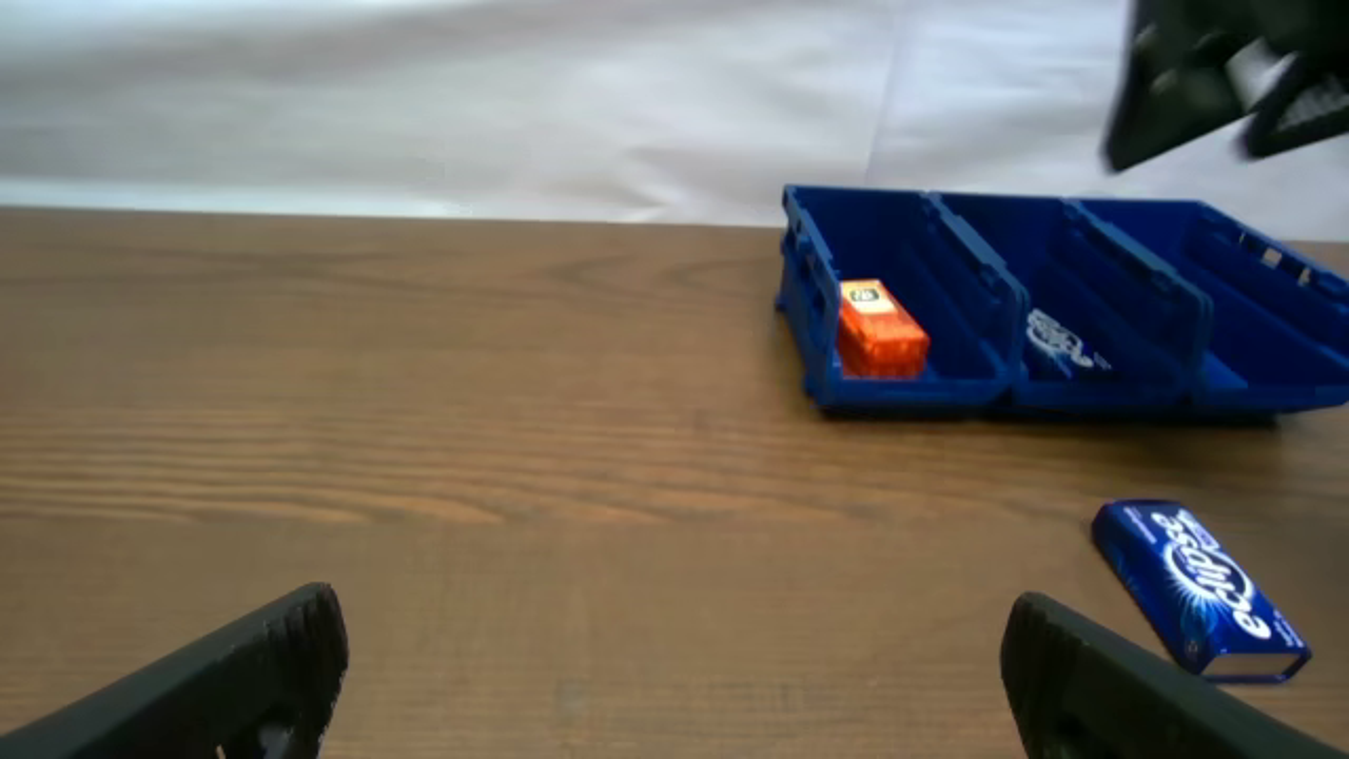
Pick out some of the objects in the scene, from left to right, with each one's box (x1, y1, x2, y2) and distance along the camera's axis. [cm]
blue plastic bin: [778, 186, 1027, 413], 38.6 cm
orange box: [837, 280, 930, 380], 37.5 cm
blue plastic bin: [938, 194, 1212, 413], 40.1 cm
blue plastic bin: [1081, 200, 1349, 413], 39.9 cm

